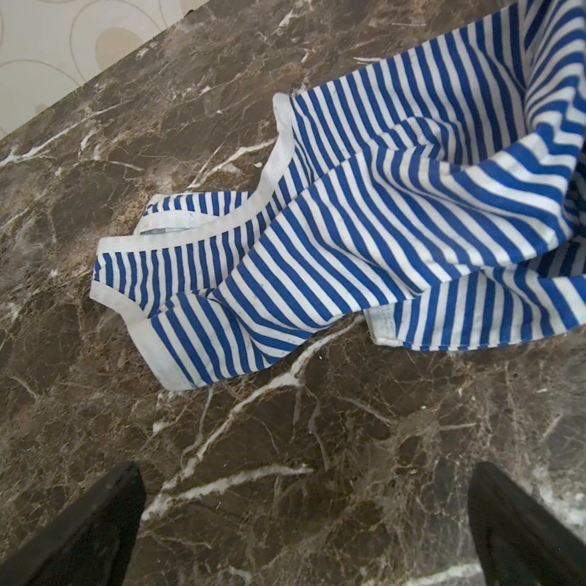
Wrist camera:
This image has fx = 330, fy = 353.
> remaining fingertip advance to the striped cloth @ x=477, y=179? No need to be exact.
0.08 metres along the approach axis.
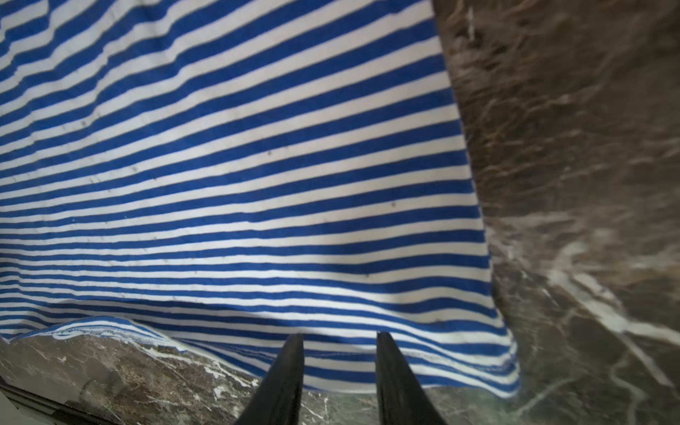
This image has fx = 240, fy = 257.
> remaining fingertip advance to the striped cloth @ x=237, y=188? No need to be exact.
0.04 metres along the approach axis.
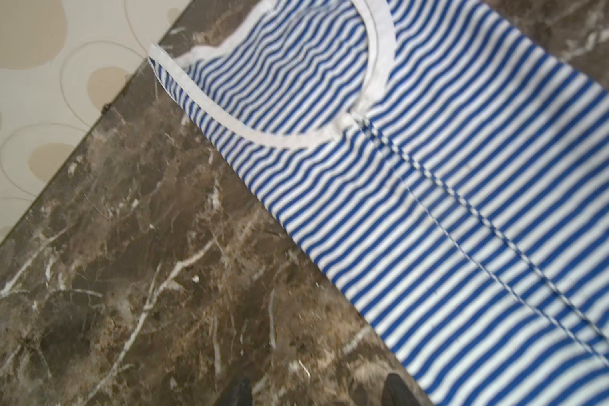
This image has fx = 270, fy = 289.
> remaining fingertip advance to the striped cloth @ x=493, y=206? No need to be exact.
0.10 metres along the approach axis.
